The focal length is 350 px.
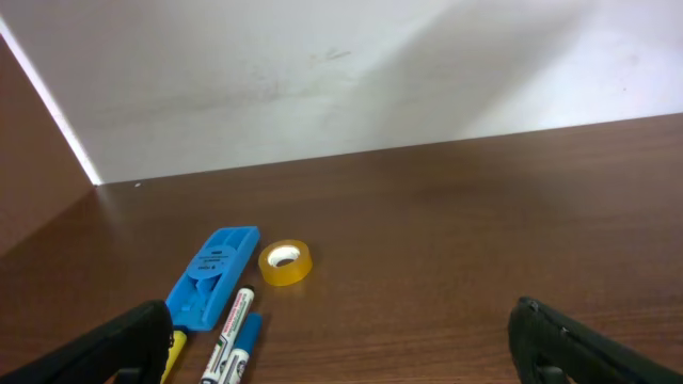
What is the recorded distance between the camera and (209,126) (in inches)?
24.63

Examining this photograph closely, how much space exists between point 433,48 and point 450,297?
15.47 inches

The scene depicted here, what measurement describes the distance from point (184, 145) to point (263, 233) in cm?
30.7

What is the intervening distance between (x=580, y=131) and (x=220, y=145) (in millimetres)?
619

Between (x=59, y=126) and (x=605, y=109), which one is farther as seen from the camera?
(x=59, y=126)

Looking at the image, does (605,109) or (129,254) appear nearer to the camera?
(129,254)

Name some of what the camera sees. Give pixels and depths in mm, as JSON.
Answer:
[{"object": "white marker", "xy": [227, 341], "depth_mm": 294}]

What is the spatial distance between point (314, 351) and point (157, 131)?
20.94 inches

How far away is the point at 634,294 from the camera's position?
11.20 inches

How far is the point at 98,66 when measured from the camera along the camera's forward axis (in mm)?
585

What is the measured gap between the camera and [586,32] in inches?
20.21

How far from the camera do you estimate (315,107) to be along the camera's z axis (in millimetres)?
596

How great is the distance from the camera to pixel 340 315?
316mm

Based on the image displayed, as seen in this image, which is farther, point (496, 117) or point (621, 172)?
point (496, 117)

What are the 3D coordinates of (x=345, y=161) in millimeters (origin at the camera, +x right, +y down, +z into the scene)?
(4, -54, 607)

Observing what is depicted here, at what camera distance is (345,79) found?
22.44 inches

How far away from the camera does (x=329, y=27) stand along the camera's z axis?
0.532 metres

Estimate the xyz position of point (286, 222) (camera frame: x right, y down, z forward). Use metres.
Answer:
(-0.076, 0.040, 0.468)
